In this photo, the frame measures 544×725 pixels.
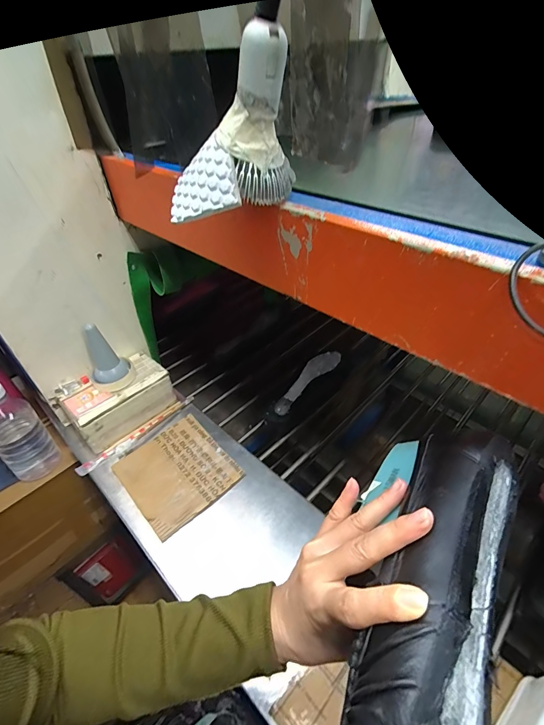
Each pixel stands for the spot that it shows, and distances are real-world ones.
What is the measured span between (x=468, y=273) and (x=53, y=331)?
682 millimetres

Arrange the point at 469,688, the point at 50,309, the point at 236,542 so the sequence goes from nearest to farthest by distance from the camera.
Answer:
the point at 469,688
the point at 236,542
the point at 50,309

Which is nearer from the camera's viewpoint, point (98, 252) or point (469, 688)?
point (469, 688)

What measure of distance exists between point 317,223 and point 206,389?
0.665m

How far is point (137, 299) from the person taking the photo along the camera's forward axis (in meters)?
0.779

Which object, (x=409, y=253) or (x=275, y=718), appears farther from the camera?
(x=275, y=718)

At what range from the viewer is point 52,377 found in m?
0.704

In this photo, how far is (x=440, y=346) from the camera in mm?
300

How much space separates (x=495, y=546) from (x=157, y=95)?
0.486m

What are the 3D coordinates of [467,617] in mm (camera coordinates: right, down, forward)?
(101, 132, 183)

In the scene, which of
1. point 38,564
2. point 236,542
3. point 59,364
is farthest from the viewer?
point 38,564

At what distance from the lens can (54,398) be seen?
0.713m

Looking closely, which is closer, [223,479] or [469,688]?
[469,688]

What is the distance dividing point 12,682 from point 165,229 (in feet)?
2.031

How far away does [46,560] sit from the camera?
858mm

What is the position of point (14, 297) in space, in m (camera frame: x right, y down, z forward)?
(-0.439, -0.111, 0.602)

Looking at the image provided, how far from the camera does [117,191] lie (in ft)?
1.994

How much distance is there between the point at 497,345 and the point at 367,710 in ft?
0.768

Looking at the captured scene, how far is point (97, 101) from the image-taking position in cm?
61.7

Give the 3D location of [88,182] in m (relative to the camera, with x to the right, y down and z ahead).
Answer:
(-0.305, -0.298, 0.583)

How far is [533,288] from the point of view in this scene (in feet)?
0.731

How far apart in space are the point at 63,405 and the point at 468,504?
0.723m

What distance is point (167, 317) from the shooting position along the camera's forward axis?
3.508 feet
